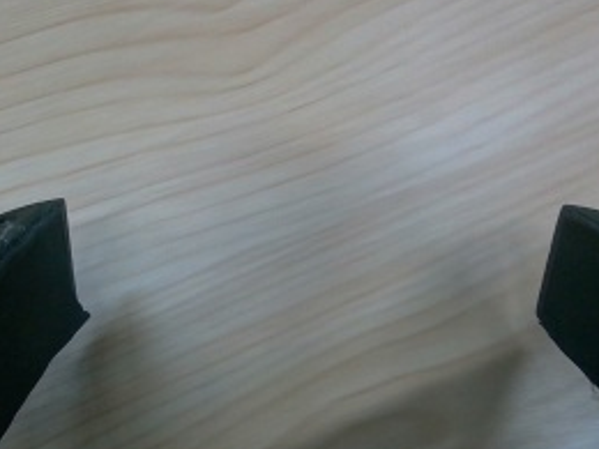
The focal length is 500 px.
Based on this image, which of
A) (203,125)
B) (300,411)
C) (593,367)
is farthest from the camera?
(203,125)

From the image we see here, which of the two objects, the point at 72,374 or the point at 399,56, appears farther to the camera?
the point at 399,56

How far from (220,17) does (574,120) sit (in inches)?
3.91

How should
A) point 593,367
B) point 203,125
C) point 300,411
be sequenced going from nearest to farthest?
1. point 593,367
2. point 300,411
3. point 203,125

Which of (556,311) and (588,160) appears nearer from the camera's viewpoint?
(556,311)

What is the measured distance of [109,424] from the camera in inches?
3.78

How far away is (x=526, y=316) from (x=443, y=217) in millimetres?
27

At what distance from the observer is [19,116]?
0.408 ft

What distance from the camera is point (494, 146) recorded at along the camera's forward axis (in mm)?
127

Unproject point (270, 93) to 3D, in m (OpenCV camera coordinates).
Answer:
(-0.008, -0.035, 0.131)

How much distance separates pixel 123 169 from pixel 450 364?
0.09m

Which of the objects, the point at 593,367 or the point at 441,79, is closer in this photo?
the point at 593,367

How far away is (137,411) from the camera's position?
0.320 feet

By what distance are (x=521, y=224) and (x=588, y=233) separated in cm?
4.2

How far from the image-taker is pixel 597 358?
7.8 centimetres

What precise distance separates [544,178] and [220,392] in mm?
90

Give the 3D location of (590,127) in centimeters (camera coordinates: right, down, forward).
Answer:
(7.3, -2.5, 13.1)

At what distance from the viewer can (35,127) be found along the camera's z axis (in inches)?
4.84

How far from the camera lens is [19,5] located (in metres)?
0.14

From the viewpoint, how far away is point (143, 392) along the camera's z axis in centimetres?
9.9

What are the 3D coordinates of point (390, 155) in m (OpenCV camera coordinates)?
(0.022, -0.017, 0.125)

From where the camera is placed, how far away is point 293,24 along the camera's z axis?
0.465ft

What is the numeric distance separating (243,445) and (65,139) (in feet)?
0.28
